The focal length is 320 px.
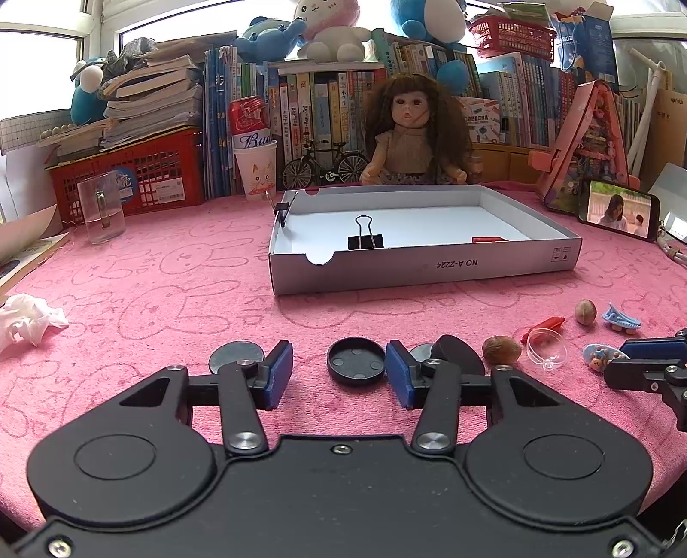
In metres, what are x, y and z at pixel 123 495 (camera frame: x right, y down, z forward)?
(-0.038, 0.039, 0.035)

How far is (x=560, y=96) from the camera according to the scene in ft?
1.86

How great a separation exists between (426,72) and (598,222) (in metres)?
0.46

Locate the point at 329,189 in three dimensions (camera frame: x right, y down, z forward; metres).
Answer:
(-0.016, -0.113, 0.440)

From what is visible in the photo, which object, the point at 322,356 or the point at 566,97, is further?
the point at 566,97

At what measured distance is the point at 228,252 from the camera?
1.086 feet

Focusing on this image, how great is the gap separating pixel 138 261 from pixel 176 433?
1.106ft

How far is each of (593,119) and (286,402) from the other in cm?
59.0

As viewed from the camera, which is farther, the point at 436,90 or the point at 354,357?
the point at 436,90

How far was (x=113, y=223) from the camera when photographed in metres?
0.41

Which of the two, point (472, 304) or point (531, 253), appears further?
point (531, 253)

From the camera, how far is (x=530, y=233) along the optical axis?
1.135 feet

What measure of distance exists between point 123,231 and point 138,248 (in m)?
0.12

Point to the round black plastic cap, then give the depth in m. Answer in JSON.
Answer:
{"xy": [356, 359], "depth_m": 0.170}

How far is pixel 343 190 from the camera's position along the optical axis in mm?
442

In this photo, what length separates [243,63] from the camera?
1.642 ft

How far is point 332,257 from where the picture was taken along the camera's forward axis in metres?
0.23

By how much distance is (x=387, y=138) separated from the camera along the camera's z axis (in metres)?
0.52
